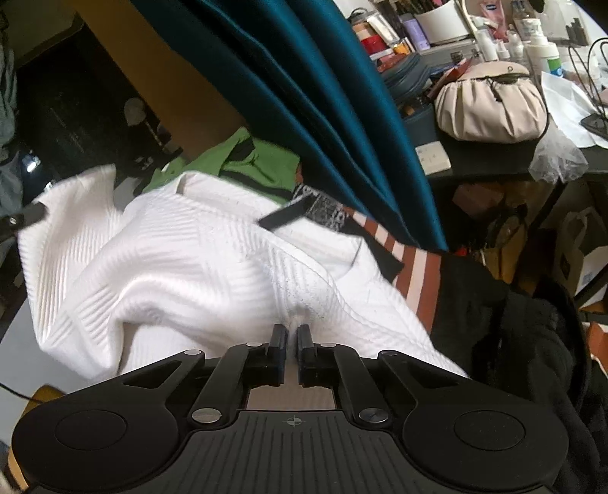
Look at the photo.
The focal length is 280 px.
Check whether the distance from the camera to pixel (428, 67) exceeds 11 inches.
Yep
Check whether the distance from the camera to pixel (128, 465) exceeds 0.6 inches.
Yep
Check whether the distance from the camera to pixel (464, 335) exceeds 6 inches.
Yep
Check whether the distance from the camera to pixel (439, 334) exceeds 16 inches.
Nope
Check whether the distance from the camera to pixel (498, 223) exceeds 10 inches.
Yep
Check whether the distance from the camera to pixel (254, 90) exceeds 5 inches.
Yep
